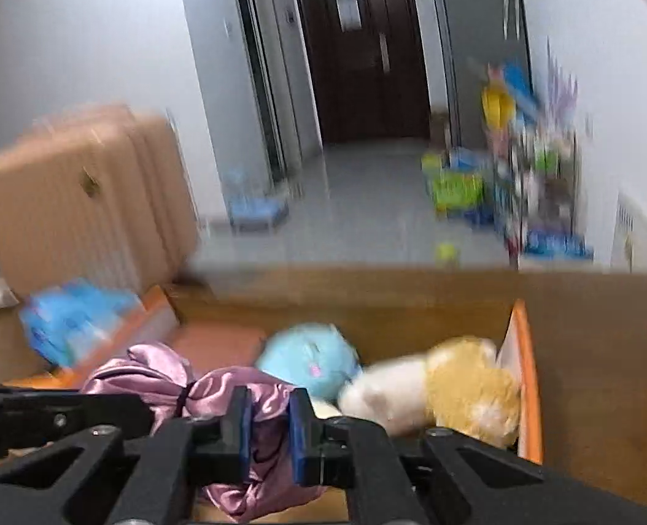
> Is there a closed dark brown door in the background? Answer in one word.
Yes
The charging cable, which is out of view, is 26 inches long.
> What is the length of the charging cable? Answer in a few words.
26 inches
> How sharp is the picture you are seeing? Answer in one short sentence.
The image is somewhat blurry, especially in the background.
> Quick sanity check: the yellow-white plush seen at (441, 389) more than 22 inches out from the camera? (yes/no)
No.
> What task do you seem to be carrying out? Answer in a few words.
Handling a shiny pink cloth at a box
